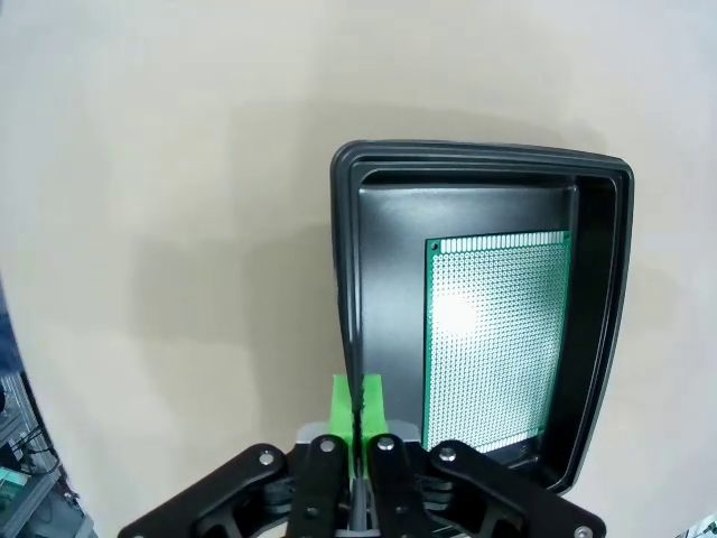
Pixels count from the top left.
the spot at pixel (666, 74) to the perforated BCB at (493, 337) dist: 0.190 m
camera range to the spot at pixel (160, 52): 0.150 m
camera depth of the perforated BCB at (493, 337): 0.170 m
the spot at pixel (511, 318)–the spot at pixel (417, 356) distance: 0.046 m
